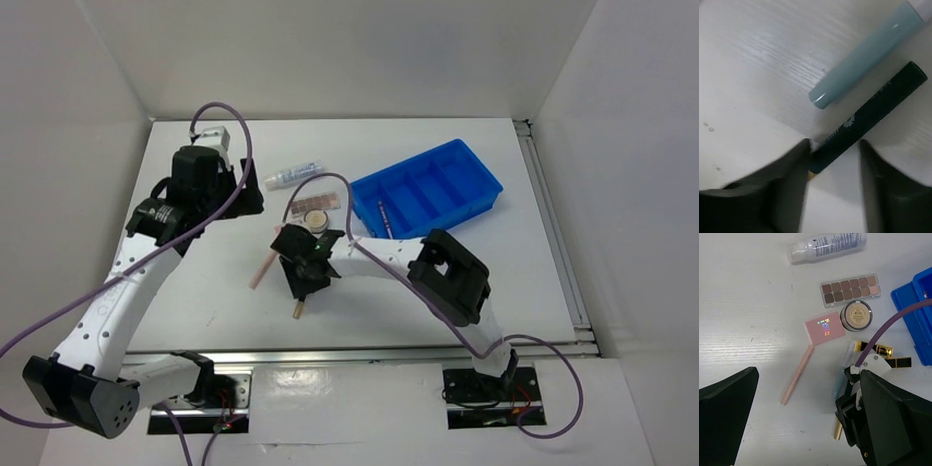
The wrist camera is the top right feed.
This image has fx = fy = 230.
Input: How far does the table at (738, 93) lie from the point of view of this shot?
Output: About 156 mm.
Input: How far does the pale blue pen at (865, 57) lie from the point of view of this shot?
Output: About 119 mm.
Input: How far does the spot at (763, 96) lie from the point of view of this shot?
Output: About 152 mm.
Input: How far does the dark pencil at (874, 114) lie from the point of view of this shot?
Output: About 125 mm.
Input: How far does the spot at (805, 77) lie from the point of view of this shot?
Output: About 136 mm.
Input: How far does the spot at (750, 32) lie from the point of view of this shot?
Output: About 134 mm.
